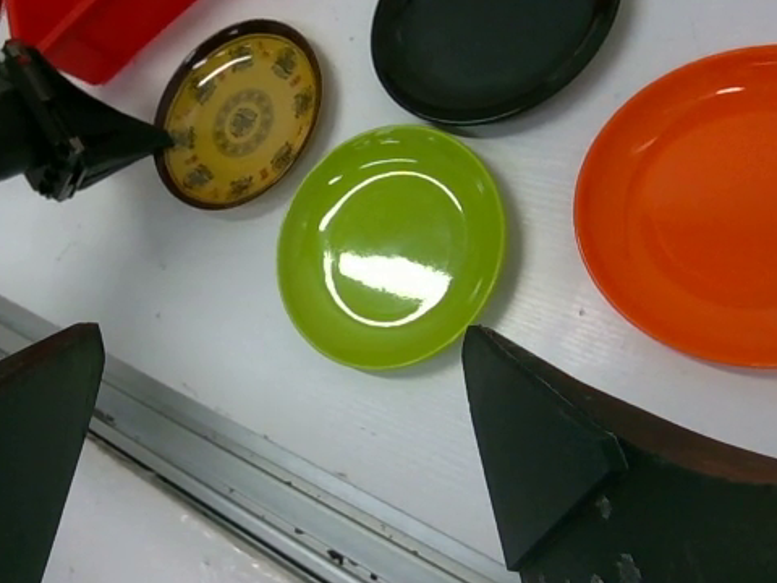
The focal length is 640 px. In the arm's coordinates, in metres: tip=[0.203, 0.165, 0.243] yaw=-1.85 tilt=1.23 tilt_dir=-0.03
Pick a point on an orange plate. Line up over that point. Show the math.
Orange plate: at (690, 201)
Going straight down, the gripper lands at: (538, 396)
Error right in the image ≈ 0.081 m
Error up in the image ≈ 0.090 m
Image right, in the arm's axes = (cos(yaw), sin(yaw)) = (cos(-1.85), sin(-1.85)) = (-0.276, -0.961)
Image up, in the arm's axes = (-sin(yaw), cos(yaw)) = (0.961, -0.276)
Move = error right × image right + error up × image up = 0.081 × (-0.276, -0.961) + 0.090 × (0.961, -0.276) = (0.064, -0.103) m
Goal = tip + move = (0.203, 0.165) + (0.064, -0.103) = (0.267, 0.062) m
Length of the move = √(0.064² + (-0.103)²) = 0.121 m
Lined up before the move (within 0.02 m)? 0.121 ≥ 0.02, so no
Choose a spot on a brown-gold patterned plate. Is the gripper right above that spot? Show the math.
Brown-gold patterned plate: at (242, 104)
Going straight down, the gripper lands at: (538, 396)
Error right in the image ≈ -0.197 m
Error up in the image ≈ 0.224 m
Image right, in the arm's axes = (cos(yaw), sin(yaw)) = (cos(-1.85), sin(-1.85)) = (-0.276, -0.961)
Image up, in the arm's axes = (-sin(yaw), cos(yaw)) = (0.961, -0.276)
Move = error right × image right + error up × image up = -0.197 × (-0.276, -0.961) + 0.224 × (0.961, -0.276) = (0.270, 0.127) m
Goal = tip + move = (0.203, 0.165) + (0.270, 0.127) = (0.473, 0.292) m
Length of the move = √(0.270² + 0.127²) = 0.298 m
Lined up (within 0.02 m)? 0.298 ≥ 0.02, so no
